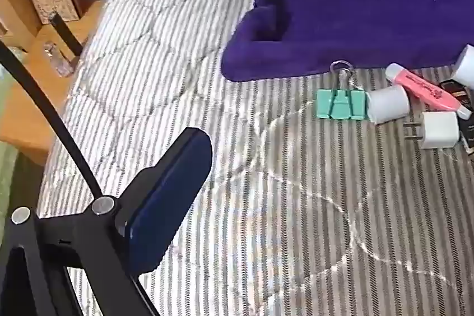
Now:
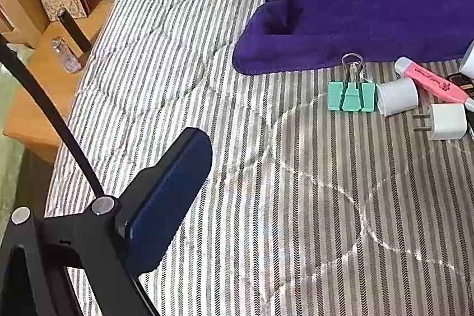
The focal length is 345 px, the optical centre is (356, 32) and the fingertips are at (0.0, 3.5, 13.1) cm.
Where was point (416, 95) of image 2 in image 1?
[407, 103]
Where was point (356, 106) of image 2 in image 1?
[346, 114]
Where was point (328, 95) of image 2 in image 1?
[317, 103]
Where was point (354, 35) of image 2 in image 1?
[344, 41]
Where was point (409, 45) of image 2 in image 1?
[400, 51]
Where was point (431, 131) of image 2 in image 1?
[422, 140]
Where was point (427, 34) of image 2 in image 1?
[418, 40]
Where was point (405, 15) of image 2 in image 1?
[397, 20]
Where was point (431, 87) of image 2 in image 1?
[422, 94]
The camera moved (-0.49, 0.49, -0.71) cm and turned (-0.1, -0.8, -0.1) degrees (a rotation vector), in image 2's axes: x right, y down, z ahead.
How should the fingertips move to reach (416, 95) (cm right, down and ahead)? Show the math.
Same point in image 1: (407, 103)
Lens distortion: small
Without the rotation = (407, 103) rotated by (0.1, 0.8, 0.1) degrees = (412, 103)
Parallax in y = 103 - 95 = 8 px, too small to triangulate
Depth ≈ 28.9 cm
Right of the camera = (x - centre x) * depth / focal length = (416 - 356) * 28.9 / 345 = 5.0 cm
Down from the camera = (y - centre y) * depth / focal length = (95 - 32) * 28.9 / 345 = 5.3 cm
Offset = (right, down, depth) - fingertips = (5.0, 5.3, 28.9) - (0.0, 3.5, 13.1) = (5.0, 1.8, 15.8) cm
Between the fingers? no
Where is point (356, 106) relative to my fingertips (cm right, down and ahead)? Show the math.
Same point in image 1: (346, 114)
Lens distortion: small
Without the rotation = (346, 114) rotated by (0.1, 0.8, 0.1) degrees = (351, 113)
Parallax in y = 113 - 106 = 7 px, too small to triangulate
Depth ≈ 30.2 cm
Right of the camera = (x - centre x) * depth / focal length = (356 - 356) * 30.2 / 345 = 0.0 cm
Down from the camera = (y - centre y) * depth / focal length = (106 - 32) * 30.2 / 345 = 6.5 cm
Offset = (right, down, depth) - fingertips = (0.0, 6.5, 30.2) - (0.0, 3.5, 13.1) = (0.0, 3.0, 17.1) cm
Between the fingers? no
